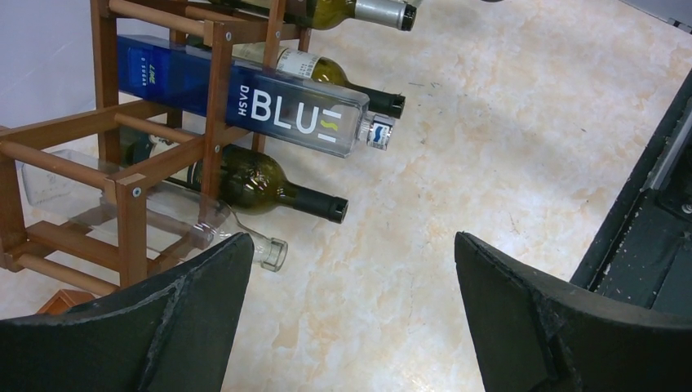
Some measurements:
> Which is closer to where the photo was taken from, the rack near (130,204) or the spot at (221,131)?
It's the rack near (130,204).
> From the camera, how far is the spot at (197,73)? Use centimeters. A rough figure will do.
It's 36 cm away.
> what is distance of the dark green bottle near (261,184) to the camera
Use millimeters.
Estimated at 395 mm.
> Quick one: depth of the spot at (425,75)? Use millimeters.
I'd say 566 mm.
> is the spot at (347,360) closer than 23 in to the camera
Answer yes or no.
Yes
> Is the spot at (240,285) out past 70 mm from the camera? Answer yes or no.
Yes
